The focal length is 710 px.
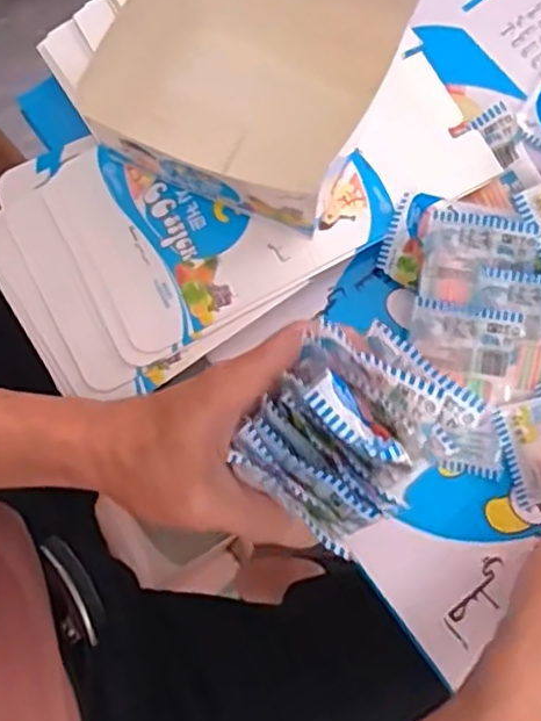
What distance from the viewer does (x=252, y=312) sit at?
1.455ft

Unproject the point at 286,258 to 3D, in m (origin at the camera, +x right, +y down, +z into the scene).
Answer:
(0.010, -0.066, 0.441)

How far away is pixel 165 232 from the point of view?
17.52 inches

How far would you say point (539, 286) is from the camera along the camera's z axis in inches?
16.81

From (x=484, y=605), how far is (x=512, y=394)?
12.4cm

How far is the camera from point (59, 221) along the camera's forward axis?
453 millimetres

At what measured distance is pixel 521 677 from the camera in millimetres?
350

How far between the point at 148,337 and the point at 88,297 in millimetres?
48

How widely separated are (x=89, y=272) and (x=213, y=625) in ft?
0.966

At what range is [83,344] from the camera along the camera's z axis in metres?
0.444

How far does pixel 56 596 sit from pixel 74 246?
0.212 metres

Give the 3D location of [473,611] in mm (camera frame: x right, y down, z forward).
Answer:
(119, 143, 450)

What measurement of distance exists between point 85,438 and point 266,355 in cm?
9.9

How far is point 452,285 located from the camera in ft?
1.439

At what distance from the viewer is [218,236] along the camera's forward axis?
44.1cm

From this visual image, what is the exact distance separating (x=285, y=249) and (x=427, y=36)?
194mm

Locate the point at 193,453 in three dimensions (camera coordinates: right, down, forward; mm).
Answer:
(-36, 41, 346)

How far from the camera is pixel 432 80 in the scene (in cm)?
45.9
